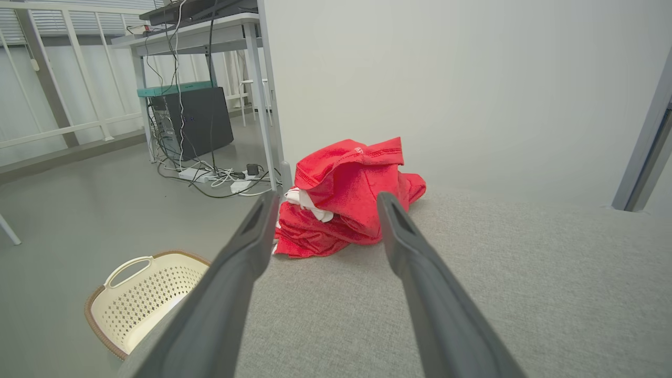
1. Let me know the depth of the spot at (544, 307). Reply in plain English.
The spot at (544, 307) sits about 22.7 centimeters away.
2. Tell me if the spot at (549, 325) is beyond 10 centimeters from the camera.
Yes
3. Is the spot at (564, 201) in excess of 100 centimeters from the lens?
No
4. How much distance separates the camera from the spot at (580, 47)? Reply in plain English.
Maybe 51.2 centimeters.
